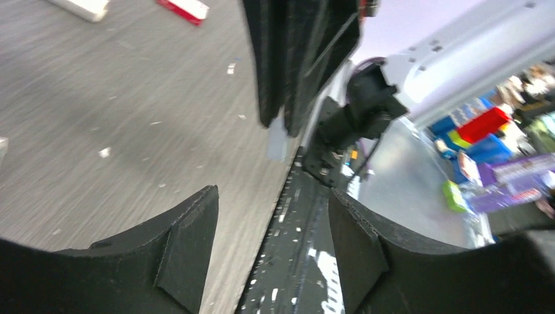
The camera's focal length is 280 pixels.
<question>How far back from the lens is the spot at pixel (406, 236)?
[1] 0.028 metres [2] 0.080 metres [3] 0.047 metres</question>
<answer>[2] 0.080 metres</answer>
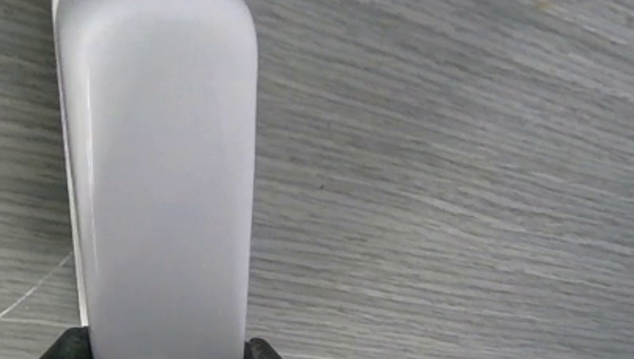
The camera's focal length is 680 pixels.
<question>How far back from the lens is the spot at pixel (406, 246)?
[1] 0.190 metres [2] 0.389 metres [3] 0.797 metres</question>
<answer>[1] 0.190 metres</answer>
